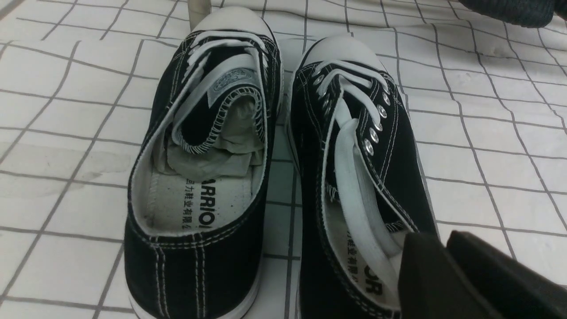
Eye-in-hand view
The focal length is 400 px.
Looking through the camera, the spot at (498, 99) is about fifteen inches away.
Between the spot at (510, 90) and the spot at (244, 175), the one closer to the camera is the spot at (244, 175).
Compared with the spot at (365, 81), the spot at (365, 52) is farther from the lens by two inches.
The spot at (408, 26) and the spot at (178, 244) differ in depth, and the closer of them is the spot at (178, 244).
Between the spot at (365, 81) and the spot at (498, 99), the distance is seven inches.
